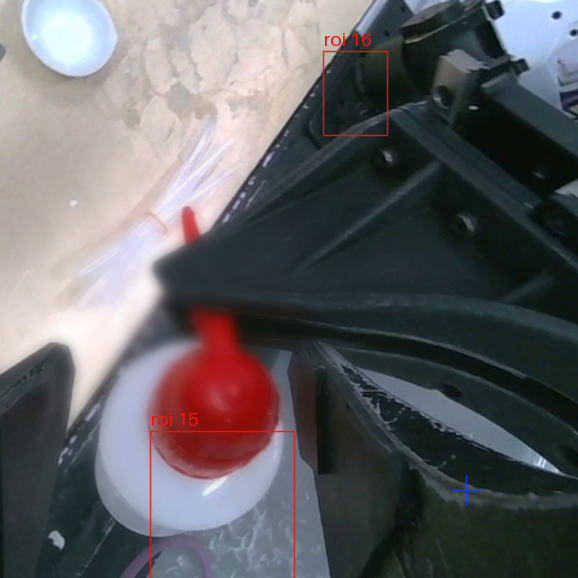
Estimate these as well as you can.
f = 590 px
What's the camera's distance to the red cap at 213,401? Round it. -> about 5 inches
